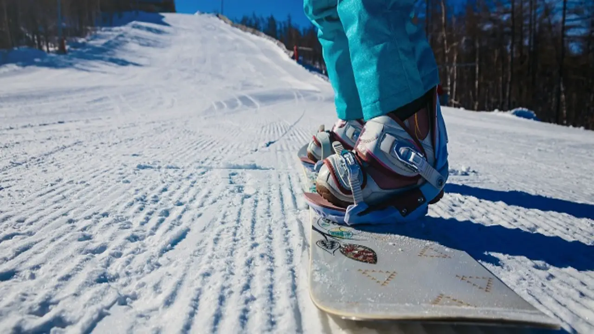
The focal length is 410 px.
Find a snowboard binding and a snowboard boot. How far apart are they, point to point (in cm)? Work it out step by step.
Snowboard binding: at (390, 203), depth ≈ 73.7 cm
Snowboard boot: at (386, 167), depth ≈ 74.1 cm
Gap across the image ≈ 6.4 cm
Depth gap = 74.1 - 73.7 = 0.4 cm
Total distance = √(gap across the image² + depth gap²) = √(6.4² + 0.4²) = 6.4 cm
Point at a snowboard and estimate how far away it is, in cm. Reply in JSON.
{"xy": [405, 279], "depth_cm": 55.0}
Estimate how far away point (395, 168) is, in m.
0.740
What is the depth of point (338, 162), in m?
0.760
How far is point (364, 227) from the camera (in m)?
0.723
